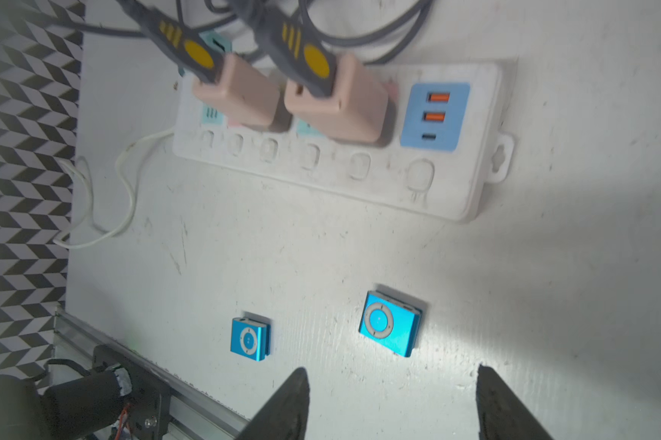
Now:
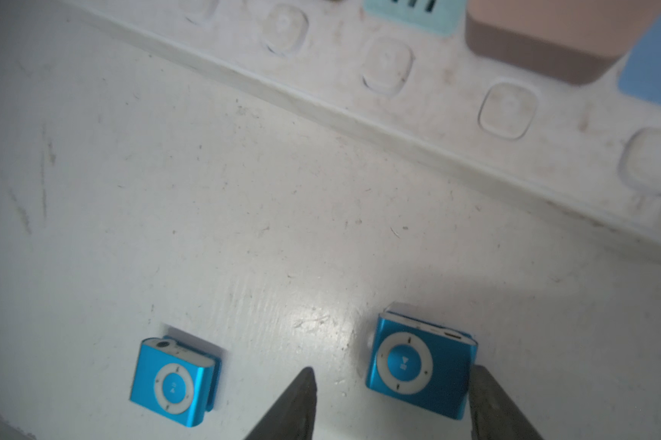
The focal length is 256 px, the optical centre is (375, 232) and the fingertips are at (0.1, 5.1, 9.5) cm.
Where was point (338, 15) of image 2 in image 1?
[288, 138]
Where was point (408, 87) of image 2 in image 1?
[319, 165]
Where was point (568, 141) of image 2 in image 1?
[383, 175]
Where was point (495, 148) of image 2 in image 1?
[356, 185]
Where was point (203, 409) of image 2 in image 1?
[264, 350]
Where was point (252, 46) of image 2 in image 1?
[257, 160]
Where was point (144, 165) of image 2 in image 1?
[225, 226]
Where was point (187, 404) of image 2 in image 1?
[255, 348]
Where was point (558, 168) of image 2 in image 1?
[381, 188]
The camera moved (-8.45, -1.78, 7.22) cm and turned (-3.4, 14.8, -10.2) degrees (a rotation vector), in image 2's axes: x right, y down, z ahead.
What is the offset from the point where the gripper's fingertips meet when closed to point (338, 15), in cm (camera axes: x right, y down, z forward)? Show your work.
Match in image 1: (288, 138)
Lens distortion: small
Without the rotation = (288, 138) rotated by (3.4, -14.8, 10.2) degrees = (225, 84)
Disparity in x = 225 - 338 = -113 px
Pixels from centre = 225 - 375 = -150 px
Depth = (focal length × move right - pixels from centre × move ahead) / disparity = (256 × (-8.45) - (-150) × 7.22) / (-113) = (-2163.2 - (-1083)) / (-113) = -1080.2 / (-113) = 9.6 cm
Right of the camera ≈ -1.4 cm
Down from the camera ≈ -7.6 cm
From the fingertips = (right, down, depth) - fingertips = (-1.4, -7.6, 9.6) - (0.1, 5.1, 9.5) = (-1.5, -12.7, 0.1) cm
Between the fingers? no
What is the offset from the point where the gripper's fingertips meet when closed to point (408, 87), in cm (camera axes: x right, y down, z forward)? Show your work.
Match in image 1: (319, 165)
Lens distortion: small
Without the rotation = (319, 165) rotated by (3.4, -14.8, 10.2) degrees = (259, 125)
Disparity in x = 259 - 408 = -149 px
Pixels from centre = 259 - 375 = -116 px
Depth = (focal length × move right - pixels from centre × move ahead) / disparity = (256 × (-8.45) - (-116) × 7.22) / (-149) = (-2163.2 - (-837.52)) / (-149) = -1325.68 / (-149) = 8.9 cm
Right of the camera ≈ 1.1 cm
Down from the camera ≈ -4.7 cm
From the fingertips = (right, down, depth) - fingertips = (1.1, -4.7, 8.9) - (0.1, 5.1, 9.5) = (1.0, -9.8, -0.6) cm
Between the fingers? no
